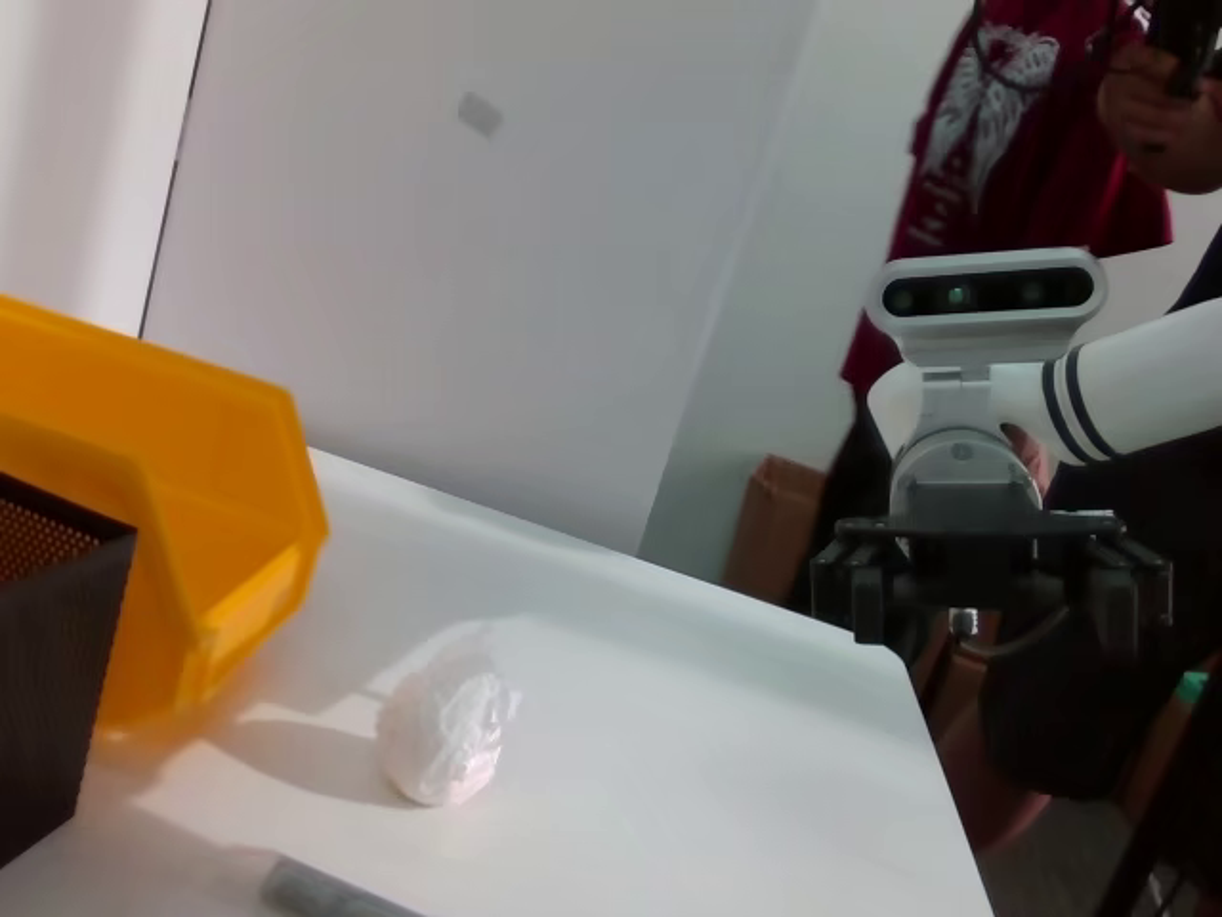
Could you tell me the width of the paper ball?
The paper ball measures 6.5 cm across.
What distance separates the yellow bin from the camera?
The depth of the yellow bin is 53.7 cm.
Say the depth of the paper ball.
The estimated depth of the paper ball from the camera is 47.6 cm.
